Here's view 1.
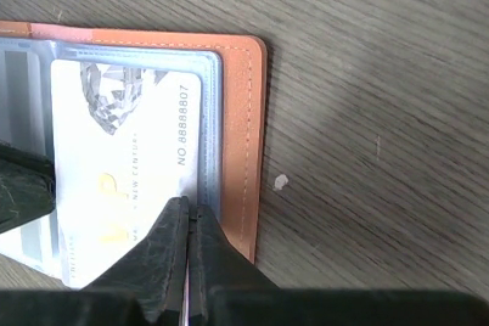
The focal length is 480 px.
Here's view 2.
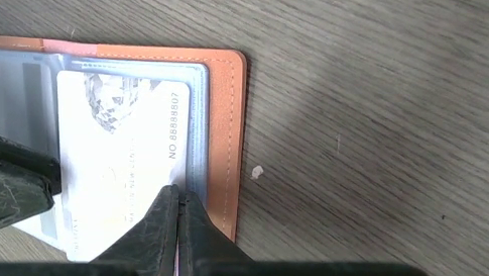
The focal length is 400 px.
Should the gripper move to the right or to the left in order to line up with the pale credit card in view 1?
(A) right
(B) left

B

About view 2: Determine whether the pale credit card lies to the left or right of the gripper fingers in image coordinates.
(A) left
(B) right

A

